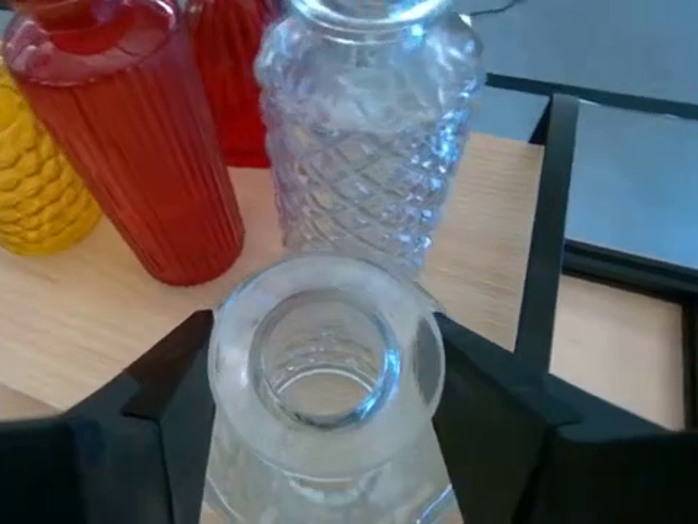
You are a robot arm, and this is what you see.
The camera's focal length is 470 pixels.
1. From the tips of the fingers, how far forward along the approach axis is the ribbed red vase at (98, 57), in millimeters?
37 mm along the approach axis.
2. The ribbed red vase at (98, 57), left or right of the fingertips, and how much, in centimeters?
5.9 cm to the left, more or less.
